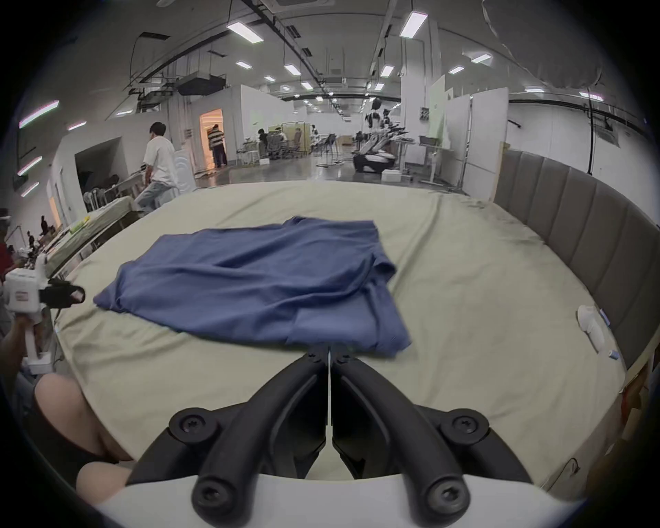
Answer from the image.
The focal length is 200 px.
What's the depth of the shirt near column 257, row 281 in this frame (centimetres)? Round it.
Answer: 31cm
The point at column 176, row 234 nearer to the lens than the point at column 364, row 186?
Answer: yep
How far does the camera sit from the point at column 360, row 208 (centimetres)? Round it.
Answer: 61cm
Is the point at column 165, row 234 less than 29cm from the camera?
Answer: nope
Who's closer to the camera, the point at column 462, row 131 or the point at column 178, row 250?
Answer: the point at column 178, row 250
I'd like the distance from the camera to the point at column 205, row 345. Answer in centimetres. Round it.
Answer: 21cm
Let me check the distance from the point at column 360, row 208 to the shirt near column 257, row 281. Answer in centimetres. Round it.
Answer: 43cm
